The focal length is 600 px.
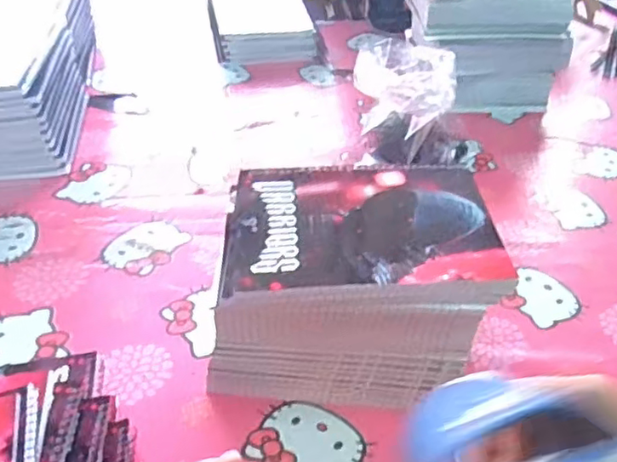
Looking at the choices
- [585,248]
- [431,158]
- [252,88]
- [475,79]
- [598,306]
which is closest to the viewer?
[598,306]

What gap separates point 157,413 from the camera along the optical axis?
19.43 inches

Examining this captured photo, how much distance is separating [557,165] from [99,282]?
57.0 cm

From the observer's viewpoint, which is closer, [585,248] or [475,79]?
[585,248]

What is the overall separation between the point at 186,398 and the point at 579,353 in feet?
1.16

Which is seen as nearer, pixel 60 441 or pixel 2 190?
pixel 60 441

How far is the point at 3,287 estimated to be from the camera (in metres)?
0.61

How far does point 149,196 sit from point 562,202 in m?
0.49

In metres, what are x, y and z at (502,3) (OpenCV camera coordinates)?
(0.264, -0.308, 0.797)

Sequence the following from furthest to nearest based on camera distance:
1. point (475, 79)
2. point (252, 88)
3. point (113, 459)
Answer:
point (252, 88), point (475, 79), point (113, 459)

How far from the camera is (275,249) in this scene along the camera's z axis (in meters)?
0.44

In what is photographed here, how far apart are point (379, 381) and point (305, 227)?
0.14m

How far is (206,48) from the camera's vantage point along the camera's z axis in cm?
108.8

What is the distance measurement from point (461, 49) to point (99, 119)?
517 mm

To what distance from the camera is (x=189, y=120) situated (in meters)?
0.86

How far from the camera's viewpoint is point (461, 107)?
34.52 inches

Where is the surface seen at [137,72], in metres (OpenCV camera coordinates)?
(-0.272, -0.256, 0.998)

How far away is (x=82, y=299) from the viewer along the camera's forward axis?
1.957ft

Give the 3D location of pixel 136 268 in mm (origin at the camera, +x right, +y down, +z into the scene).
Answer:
(-172, 38, 627)

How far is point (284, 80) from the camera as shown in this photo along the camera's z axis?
3.142 feet

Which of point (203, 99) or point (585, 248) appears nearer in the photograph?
point (585, 248)

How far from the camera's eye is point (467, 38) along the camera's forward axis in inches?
32.49

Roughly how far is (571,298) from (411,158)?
243 millimetres
